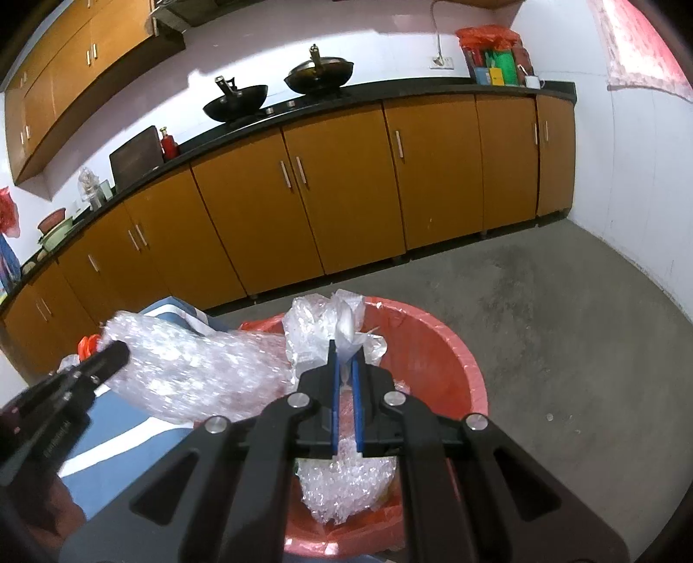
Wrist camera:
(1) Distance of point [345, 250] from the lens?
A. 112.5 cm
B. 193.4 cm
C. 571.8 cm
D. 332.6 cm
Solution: A
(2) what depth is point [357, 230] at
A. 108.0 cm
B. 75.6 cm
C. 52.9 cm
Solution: A
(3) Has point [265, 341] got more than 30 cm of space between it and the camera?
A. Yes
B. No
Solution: B
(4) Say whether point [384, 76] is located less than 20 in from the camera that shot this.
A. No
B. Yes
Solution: A
